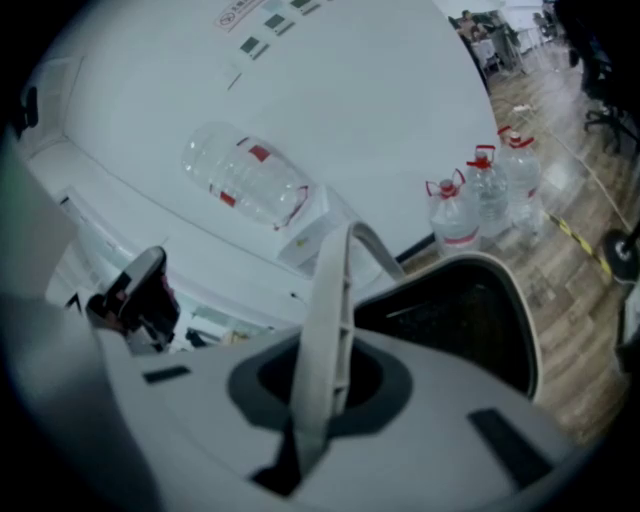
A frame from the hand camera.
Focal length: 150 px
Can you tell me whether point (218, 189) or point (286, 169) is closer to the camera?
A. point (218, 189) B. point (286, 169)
A
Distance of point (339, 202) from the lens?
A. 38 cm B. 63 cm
B
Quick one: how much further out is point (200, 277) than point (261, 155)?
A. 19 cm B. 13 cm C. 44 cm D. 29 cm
C
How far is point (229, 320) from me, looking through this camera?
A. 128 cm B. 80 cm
A
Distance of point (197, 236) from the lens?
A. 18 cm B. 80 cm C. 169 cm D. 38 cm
B
